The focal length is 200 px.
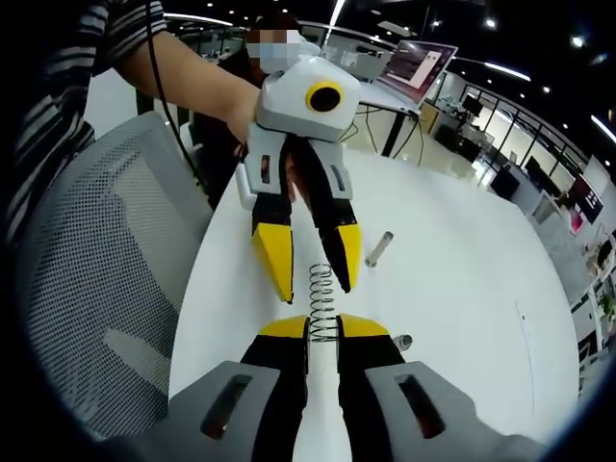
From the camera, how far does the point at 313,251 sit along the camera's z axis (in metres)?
0.262

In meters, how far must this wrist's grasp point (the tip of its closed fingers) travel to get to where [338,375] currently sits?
0.090

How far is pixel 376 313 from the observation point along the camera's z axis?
8.48 inches

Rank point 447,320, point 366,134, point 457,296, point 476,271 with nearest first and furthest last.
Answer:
1. point 447,320
2. point 457,296
3. point 476,271
4. point 366,134

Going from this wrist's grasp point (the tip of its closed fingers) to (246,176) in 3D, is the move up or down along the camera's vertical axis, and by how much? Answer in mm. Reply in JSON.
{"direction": "up", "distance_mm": 97}

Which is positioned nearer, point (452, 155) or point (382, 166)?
point (382, 166)

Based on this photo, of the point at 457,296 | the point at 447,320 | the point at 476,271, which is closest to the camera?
the point at 447,320

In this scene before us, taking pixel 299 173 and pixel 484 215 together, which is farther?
pixel 484 215

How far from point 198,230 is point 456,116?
5302 millimetres

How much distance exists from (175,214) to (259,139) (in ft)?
0.520

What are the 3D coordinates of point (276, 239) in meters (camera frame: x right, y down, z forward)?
(-0.024, 0.006, 0.123)

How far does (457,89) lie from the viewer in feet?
11.614

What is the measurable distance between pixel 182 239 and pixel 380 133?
10.680 feet

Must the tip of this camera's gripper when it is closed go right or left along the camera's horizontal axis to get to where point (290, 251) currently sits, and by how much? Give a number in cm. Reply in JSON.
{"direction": "left", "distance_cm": 2.0}

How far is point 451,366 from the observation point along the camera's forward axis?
17.0 cm

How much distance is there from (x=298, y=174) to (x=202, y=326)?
18.1cm

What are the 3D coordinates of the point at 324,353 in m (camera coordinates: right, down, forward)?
(0.008, 0.124, 0.175)

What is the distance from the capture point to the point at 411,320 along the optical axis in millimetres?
213

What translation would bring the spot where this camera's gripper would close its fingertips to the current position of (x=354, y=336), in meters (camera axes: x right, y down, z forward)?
(0.013, -0.014, -0.045)

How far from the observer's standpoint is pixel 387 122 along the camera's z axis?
10.968ft

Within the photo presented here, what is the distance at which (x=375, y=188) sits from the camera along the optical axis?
0.398m

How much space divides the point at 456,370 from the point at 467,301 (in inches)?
4.59

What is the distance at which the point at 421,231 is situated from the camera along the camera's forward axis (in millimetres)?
334

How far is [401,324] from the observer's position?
0.683ft

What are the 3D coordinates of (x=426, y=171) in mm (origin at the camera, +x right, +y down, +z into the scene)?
(332, -171, 534)

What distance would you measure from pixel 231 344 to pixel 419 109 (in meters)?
0.640

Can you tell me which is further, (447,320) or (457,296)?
(457,296)
